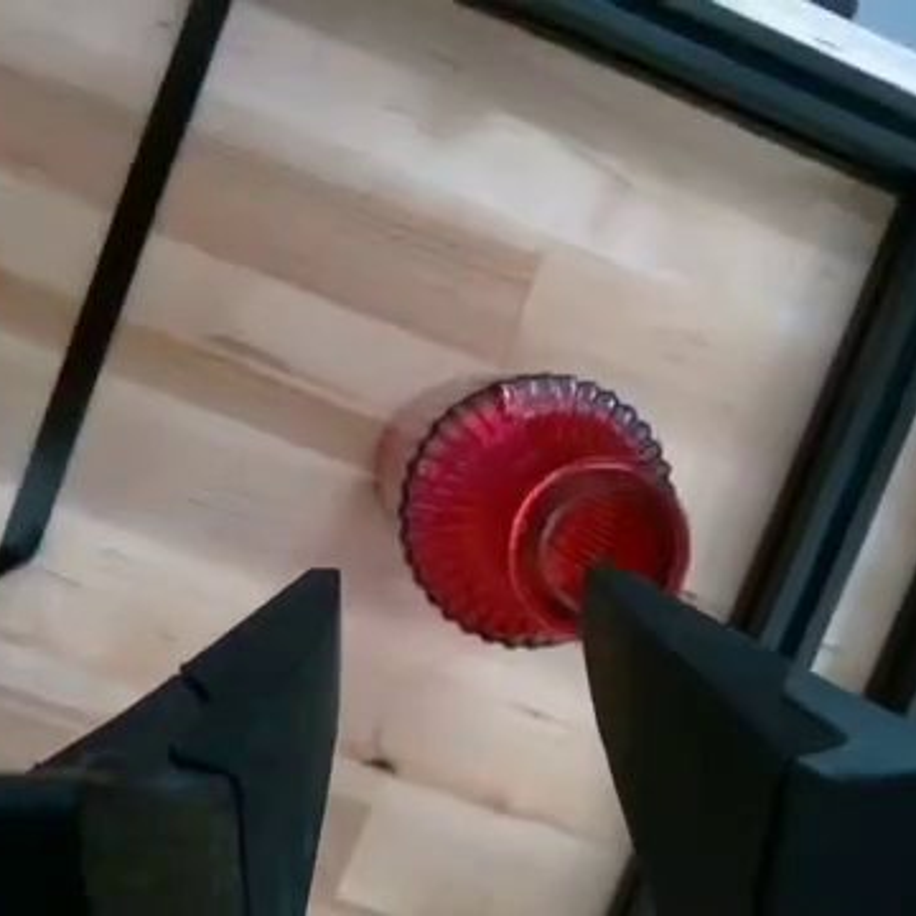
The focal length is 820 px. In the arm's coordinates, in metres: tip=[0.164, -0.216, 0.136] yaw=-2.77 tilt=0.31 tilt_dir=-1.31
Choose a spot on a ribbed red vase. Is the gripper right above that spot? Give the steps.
Ribbed red vase: at (520, 466)
Where the gripper would land: (440, 552)
Error right in the picture ≈ 0.013 m
Error up in the picture ≈ 0.015 m
Picture right, in the arm's axes = (cos(yaw), sin(yaw)) = (cos(-2.77), sin(-2.77)) = (-0.932, -0.363)
Picture up, in the arm's axes = (-sin(yaw), cos(yaw)) = (0.363, -0.932)
Move = error right · picture right + error up · picture up = 0.013 · (-0.932, -0.363) + 0.015 · (0.363, -0.932) = (-0.007, -0.019) m
New position = tip + move = (0.164, -0.216) + (-0.007, -0.019) = (0.157, -0.235) m
Length of the move = √((-0.007)² + (-0.019)²) = 0.02025 m
Lined up (within 0.02 m)? 0.02025 ≥ 0.02, so no
